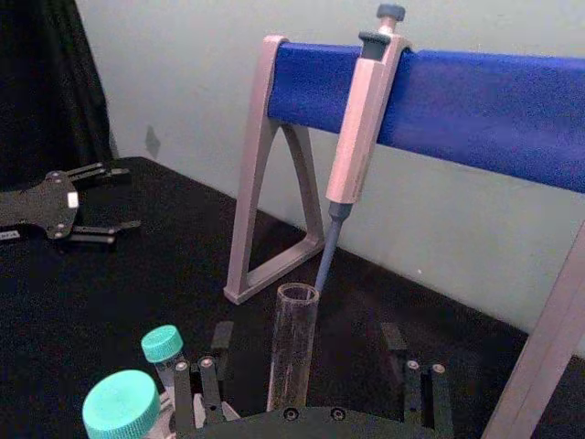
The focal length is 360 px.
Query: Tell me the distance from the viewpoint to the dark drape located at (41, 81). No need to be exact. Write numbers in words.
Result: eighty-three centimetres
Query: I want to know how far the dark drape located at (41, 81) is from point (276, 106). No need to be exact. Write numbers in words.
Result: seventy-eight centimetres
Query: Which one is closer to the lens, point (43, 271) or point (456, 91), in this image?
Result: point (456, 91)
